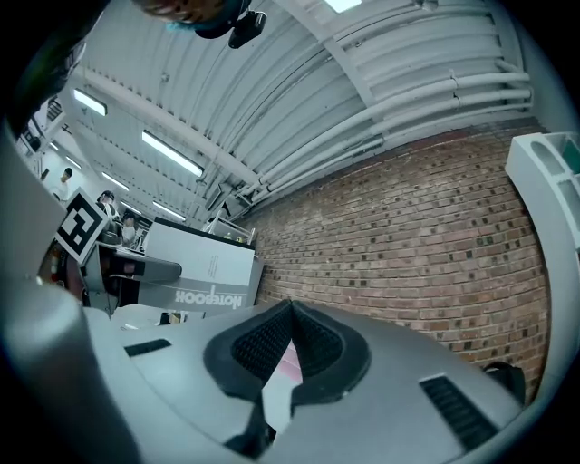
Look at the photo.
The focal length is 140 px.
The nearer to the camera, of the spot at pixel 396,286 and the spot at pixel 217,258, is the spot at pixel 217,258.
Comparing how far the spot at pixel 366,257 and the spot at pixel 220,177 are from the camera, the nearer is the spot at pixel 366,257.
The scene depth at the spot at pixel 289,252 is 142 centimetres.
Of the spot at pixel 246,188 and the spot at pixel 393,123, the lower depth value goes to the spot at pixel 393,123.
The distance of the spot at pixel 396,286 from the spot at pixel 366,257 is about 27 centimetres.
The estimated distance from the spot at pixel 220,177 to the spot at pixel 289,252 is 218 centimetres.
